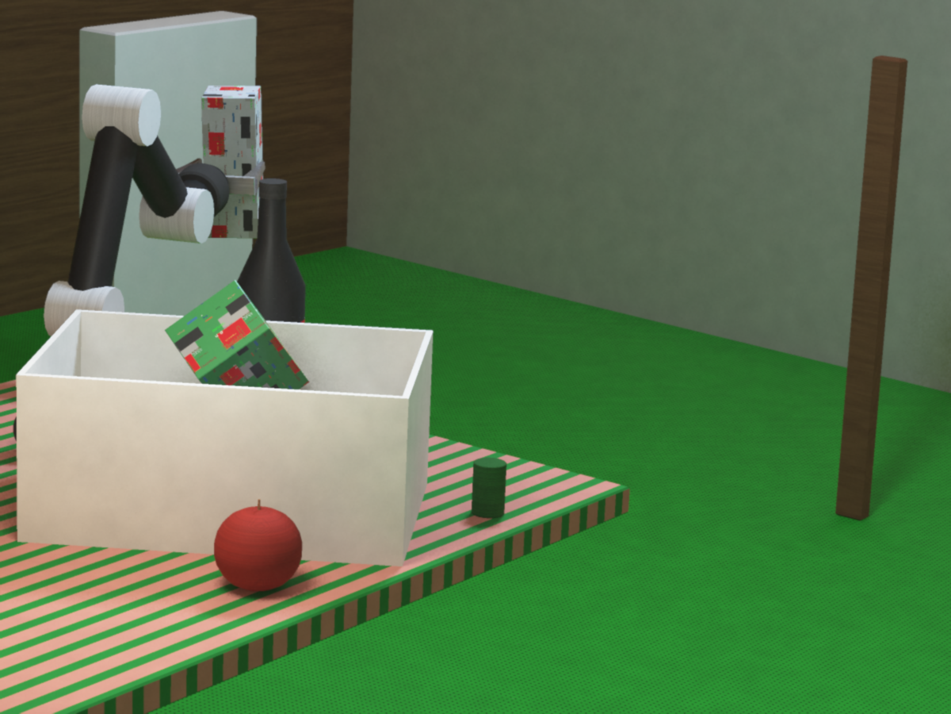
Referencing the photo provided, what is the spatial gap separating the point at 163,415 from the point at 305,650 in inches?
64.13

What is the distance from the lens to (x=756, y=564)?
4.54 metres

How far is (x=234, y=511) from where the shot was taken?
250.8cm

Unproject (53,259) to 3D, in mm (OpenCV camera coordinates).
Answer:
(-991, -230, 6061)

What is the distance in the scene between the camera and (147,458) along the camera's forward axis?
2.50 m

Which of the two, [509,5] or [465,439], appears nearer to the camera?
[465,439]

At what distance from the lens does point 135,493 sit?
8.238 ft

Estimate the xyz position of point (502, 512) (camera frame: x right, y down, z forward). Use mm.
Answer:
(27, 160, 2667)

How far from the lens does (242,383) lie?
8.520 ft

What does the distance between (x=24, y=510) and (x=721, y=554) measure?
2246 millimetres

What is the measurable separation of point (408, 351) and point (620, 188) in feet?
11.54

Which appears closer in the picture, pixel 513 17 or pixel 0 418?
pixel 0 418

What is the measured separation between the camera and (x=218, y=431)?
248.8 centimetres

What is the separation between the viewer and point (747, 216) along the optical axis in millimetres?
5955

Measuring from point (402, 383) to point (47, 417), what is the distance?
0.41 m

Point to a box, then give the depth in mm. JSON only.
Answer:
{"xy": [233, 151], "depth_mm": 3396}

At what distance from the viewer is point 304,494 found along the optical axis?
249.9 cm

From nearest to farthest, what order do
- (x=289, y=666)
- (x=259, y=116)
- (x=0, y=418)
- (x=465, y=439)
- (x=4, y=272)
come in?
(x=0, y=418)
(x=259, y=116)
(x=289, y=666)
(x=465, y=439)
(x=4, y=272)
